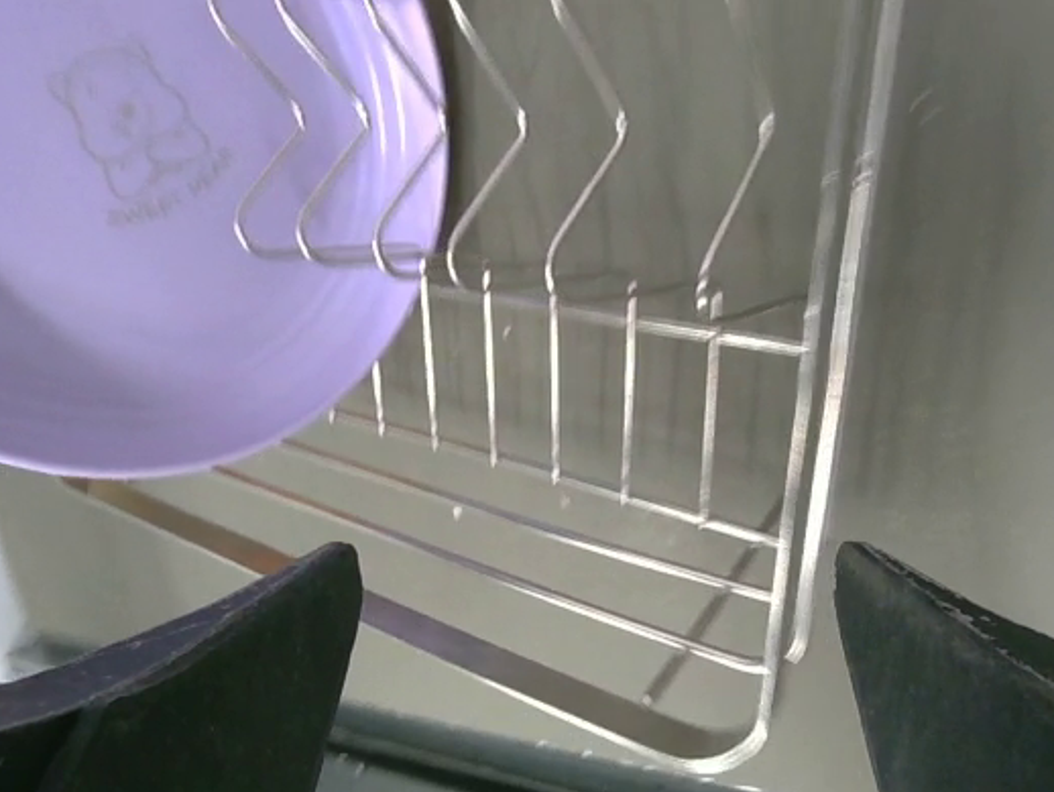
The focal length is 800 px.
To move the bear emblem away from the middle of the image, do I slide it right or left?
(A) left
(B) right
A
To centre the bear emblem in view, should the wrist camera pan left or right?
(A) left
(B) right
A
